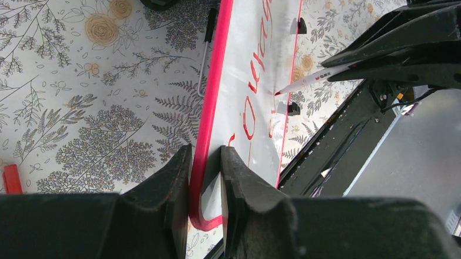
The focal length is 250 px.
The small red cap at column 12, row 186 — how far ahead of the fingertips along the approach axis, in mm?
36 mm

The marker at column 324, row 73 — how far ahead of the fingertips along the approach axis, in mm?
122 mm

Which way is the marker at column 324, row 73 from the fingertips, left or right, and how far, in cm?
11.7 cm to the right

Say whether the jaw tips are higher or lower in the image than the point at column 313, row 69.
Lower

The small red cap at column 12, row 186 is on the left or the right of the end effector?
Left

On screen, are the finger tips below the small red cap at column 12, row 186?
No

